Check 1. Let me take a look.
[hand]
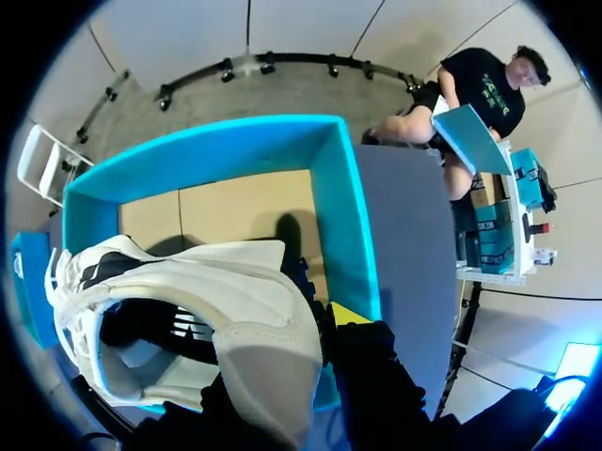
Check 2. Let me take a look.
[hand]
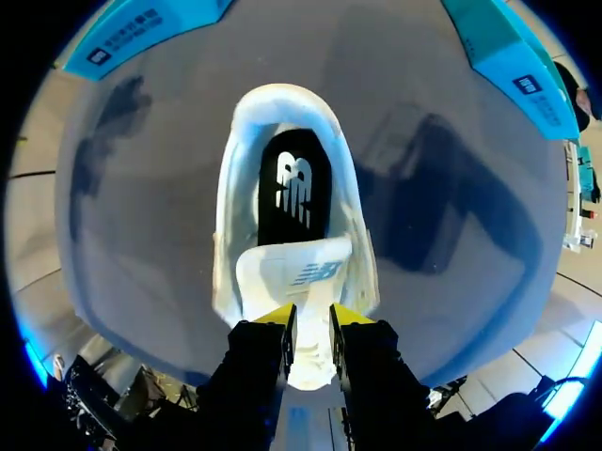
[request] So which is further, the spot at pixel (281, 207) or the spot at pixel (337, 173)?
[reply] The spot at pixel (281, 207).
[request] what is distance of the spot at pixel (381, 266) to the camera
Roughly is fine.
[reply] Approximately 0.21 m.
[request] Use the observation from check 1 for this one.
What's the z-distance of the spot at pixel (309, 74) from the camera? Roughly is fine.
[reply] Approximately 1.19 m.
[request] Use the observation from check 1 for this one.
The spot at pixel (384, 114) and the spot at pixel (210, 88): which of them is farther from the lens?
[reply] The spot at pixel (384, 114).
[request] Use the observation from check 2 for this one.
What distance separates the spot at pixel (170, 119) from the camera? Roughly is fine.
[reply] Approximately 0.17 m.
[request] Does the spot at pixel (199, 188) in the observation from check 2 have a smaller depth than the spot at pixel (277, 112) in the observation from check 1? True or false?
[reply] True.
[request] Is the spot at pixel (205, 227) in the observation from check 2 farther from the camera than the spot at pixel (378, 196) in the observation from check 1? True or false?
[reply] False.
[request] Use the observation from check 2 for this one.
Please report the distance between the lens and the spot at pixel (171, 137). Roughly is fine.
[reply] Approximately 0.17 m.
